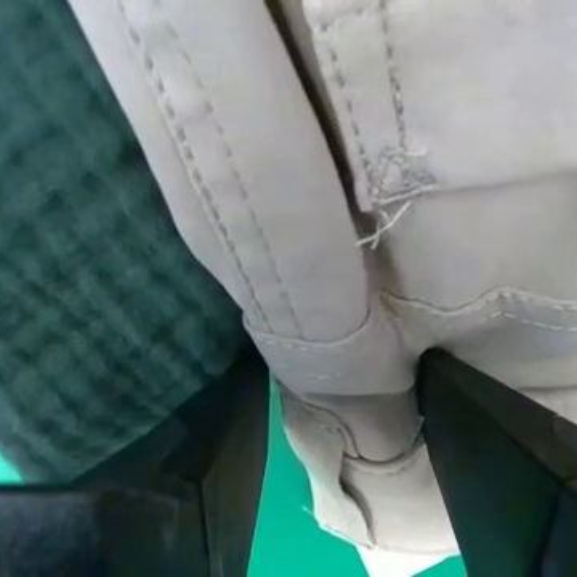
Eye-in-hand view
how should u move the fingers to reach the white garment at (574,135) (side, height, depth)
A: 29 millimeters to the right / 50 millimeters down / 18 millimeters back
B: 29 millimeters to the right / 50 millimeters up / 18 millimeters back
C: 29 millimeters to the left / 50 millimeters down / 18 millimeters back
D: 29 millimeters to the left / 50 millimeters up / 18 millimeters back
B: 29 millimeters to the right / 50 millimeters up / 18 millimeters back
